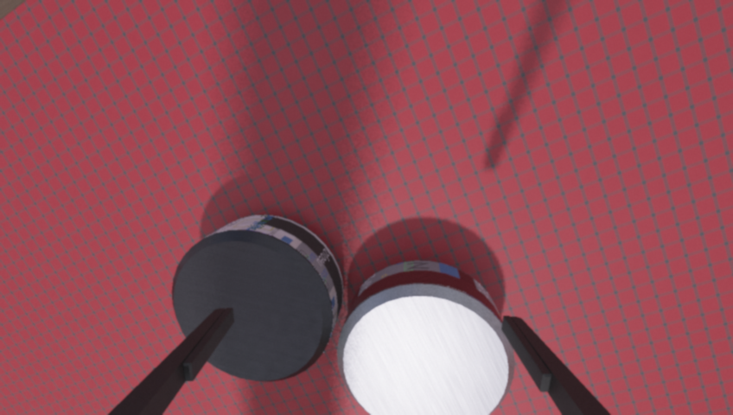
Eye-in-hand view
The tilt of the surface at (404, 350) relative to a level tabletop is 0 degrees.
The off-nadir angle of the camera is 16 degrees.
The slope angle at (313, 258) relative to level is 90 degrees.
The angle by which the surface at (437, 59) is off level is 0 degrees.
